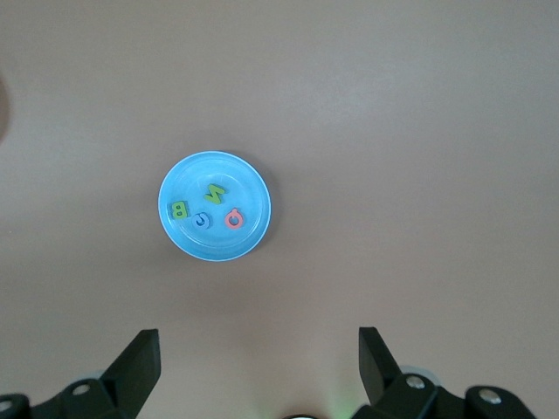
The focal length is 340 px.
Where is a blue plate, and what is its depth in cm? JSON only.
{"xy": [189, 236], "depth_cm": 62.3}
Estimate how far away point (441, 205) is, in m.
0.602
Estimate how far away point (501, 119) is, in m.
0.565
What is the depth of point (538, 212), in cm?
59.8
